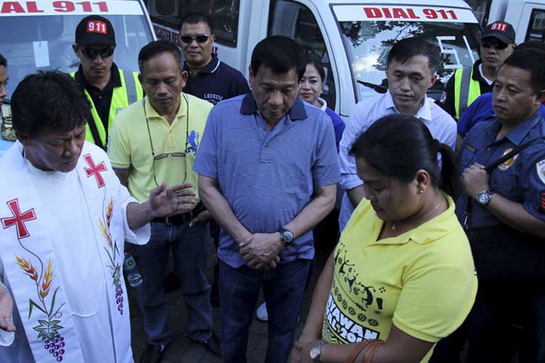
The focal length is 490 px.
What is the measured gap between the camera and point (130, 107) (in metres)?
2.73

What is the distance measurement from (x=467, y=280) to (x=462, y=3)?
4.13 meters

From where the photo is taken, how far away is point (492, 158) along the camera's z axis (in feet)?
7.59

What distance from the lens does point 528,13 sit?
5583 millimetres

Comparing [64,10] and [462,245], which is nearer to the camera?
[462,245]

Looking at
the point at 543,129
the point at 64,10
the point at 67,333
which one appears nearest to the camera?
the point at 67,333

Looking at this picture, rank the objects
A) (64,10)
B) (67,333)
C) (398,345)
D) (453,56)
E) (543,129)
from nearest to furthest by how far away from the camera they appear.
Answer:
(398,345), (67,333), (543,129), (64,10), (453,56)

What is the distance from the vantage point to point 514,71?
225 centimetres

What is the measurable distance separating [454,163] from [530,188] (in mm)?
666

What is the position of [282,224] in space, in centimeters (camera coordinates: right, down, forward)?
(5, 20, 229)

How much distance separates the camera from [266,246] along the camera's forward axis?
223 cm

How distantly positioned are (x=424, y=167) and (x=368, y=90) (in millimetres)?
2595

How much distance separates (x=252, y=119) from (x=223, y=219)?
1.60ft

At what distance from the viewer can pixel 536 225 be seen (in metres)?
2.13

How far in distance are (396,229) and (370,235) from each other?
0.34 ft

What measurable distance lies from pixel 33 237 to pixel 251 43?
3.55 metres

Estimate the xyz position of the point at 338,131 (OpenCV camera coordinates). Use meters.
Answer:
(0.42, -0.32, 3.13)

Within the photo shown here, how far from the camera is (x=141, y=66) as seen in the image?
2674 mm

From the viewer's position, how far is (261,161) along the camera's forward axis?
7.36ft

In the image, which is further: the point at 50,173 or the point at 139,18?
the point at 139,18

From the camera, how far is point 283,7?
457 cm

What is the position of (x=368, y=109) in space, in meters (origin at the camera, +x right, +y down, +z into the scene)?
(0.55, -0.42, 2.81)

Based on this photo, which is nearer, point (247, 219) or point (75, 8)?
point (247, 219)
